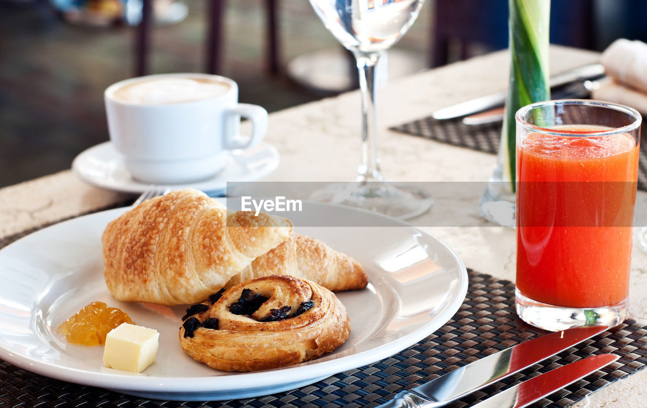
Planning a pinch grasp on the croissant located at [183, 247]: how wide is it? In mm, please. Digits only. 61
Which of the white saucer and the silver knife located at [504, 94] is the camera farther from? silver knife
What is the true length of the raisin pastry swirl, not its size in pixels? In mm, please. Digits only. 85
Estimate how far the silver knife located at [504, 94] lies from the raisin pastry swirl located at [265, 324] in the physical scene. In mm, please. Digits only. 466
Tell me how long the white ceramic cup located at [178, 126] is, end to end. In mm, please. Digits only. 111
Range to the glass of red juice located at [575, 212]? In mm, please. Digits only. 571
What's the camera depth reading for the raisin pastry swirl? In mm, please. Digits only. 542
How wide is the glass of red juice located at [575, 212] where the fingers would close on it? In mm, please. Digits only. 61
